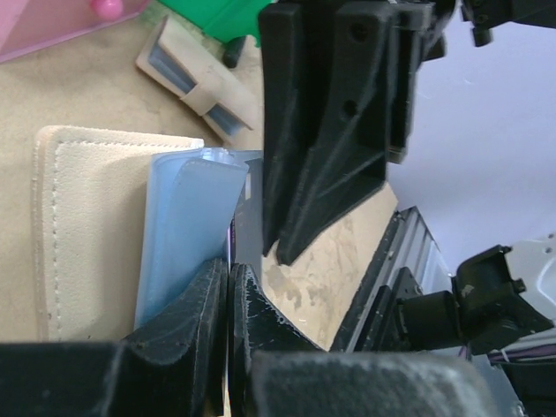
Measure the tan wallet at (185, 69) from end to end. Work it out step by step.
True size: about 10.7 cm
Endpoints: (150, 37), (251, 129)
Size in pixels = sqrt((251 - 150)^2 + (129 - 37)^2) = 137 px
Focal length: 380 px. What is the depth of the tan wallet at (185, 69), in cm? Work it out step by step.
Depth = focal length * true size / size in pixels = 380 * 10.7 / 137 = 29.7 cm
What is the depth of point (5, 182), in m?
0.194
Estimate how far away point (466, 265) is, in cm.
42.2
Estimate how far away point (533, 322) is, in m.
0.372
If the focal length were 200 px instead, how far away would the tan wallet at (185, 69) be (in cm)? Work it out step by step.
Depth = focal length * true size / size in pixels = 200 * 10.7 / 137 = 15.6 cm
